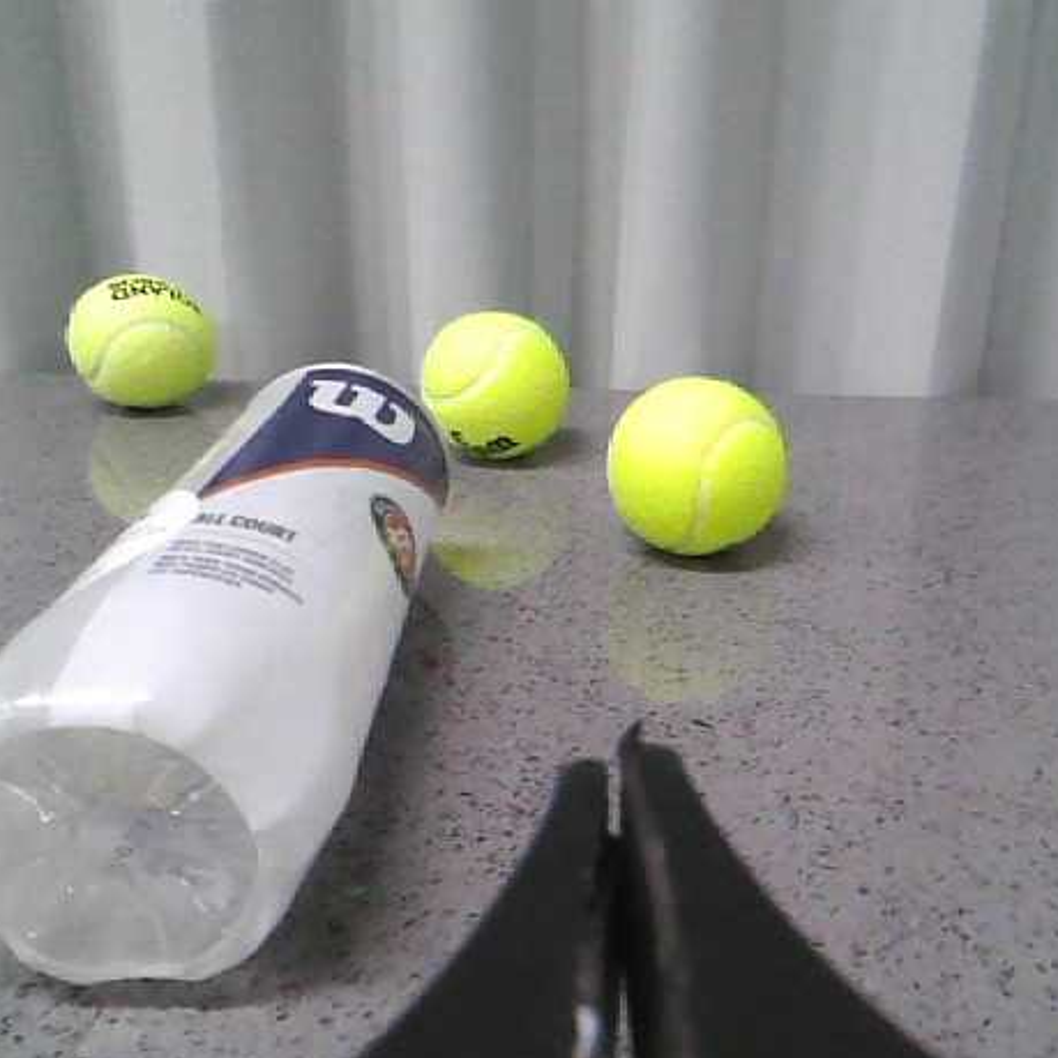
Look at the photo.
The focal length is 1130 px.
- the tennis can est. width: 6.9cm
